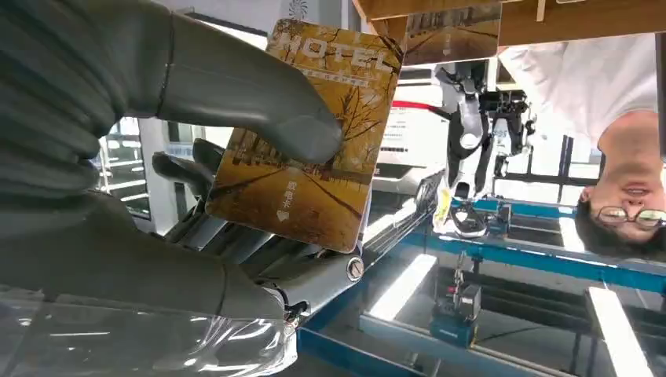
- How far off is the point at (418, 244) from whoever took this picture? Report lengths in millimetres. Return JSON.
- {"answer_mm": 4385}
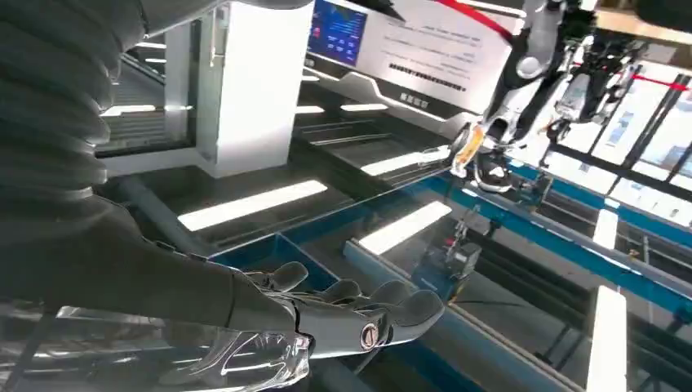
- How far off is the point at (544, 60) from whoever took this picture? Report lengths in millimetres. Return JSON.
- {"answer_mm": 1390}
